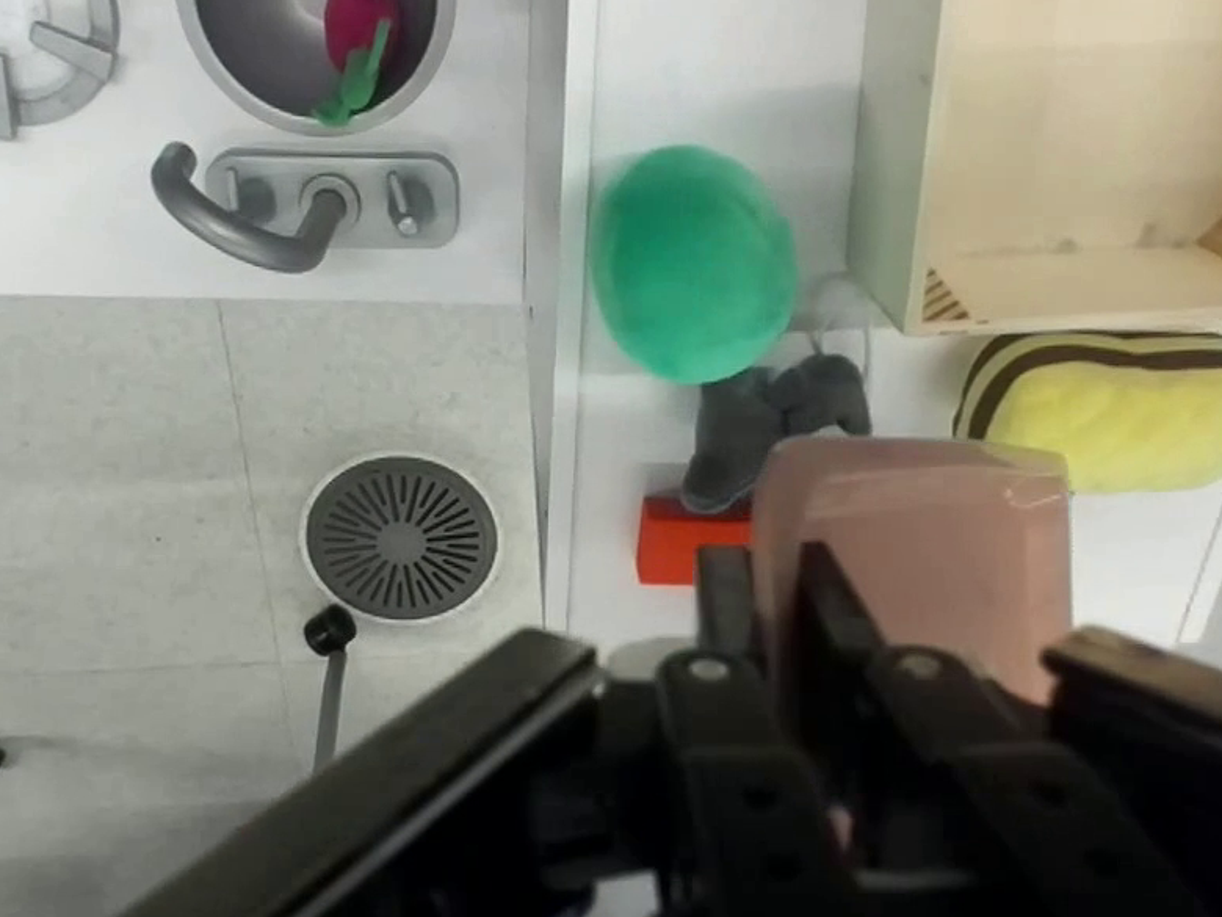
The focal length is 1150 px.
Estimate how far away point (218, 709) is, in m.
1.535
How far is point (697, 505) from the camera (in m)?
0.381
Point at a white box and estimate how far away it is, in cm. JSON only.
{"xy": [723, 57], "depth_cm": 34.1}
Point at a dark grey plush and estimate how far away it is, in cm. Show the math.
Pixel: (738, 420)
Endpoints: (691, 455), (865, 392)
Size in the image = sqrt((865 - 691)^2 + (455 - 392)^2) = 185 px
Physical size: about 6.1 cm
Distance from the camera = focal length * physical size / size in the image = 1150 * 6.1 / 185 = 37.9 cm
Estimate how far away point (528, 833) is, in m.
0.114
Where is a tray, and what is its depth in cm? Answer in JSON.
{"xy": [926, 529], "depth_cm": 18.3}
